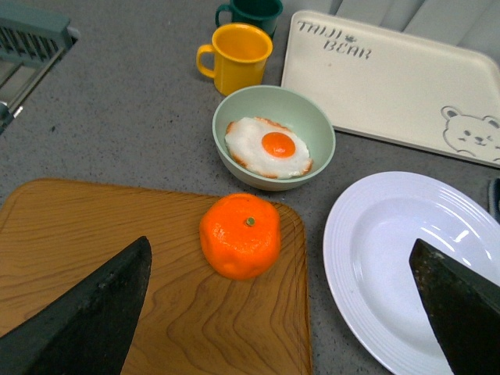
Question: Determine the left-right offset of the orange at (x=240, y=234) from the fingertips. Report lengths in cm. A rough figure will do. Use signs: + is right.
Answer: -2

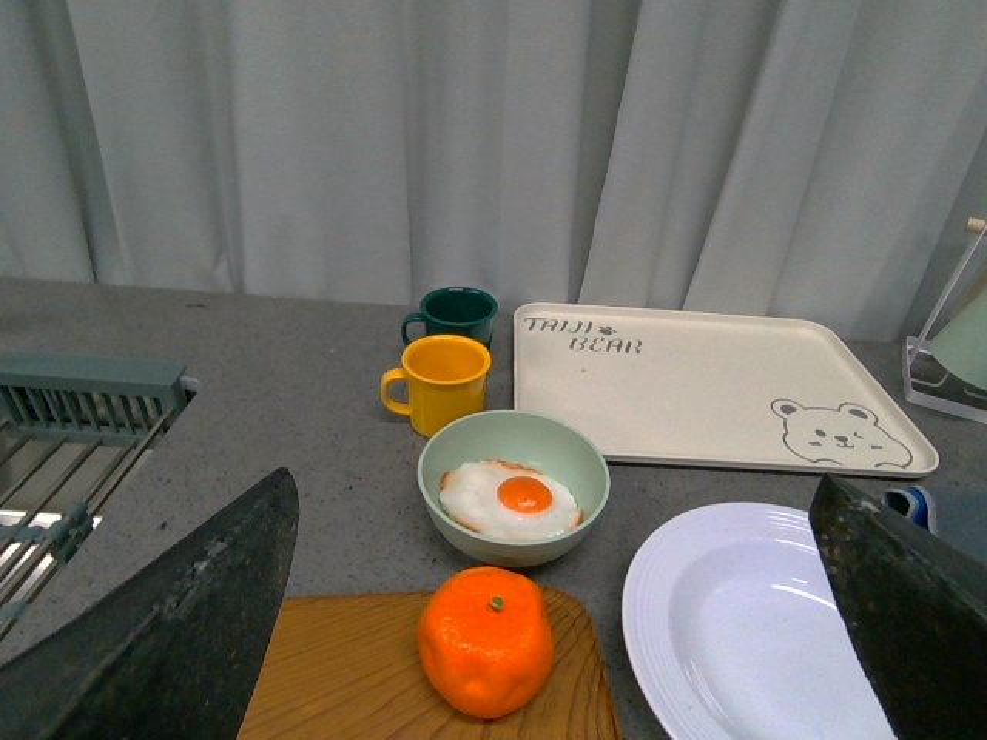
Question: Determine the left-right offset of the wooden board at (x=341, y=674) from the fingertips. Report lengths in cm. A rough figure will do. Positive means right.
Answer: -10

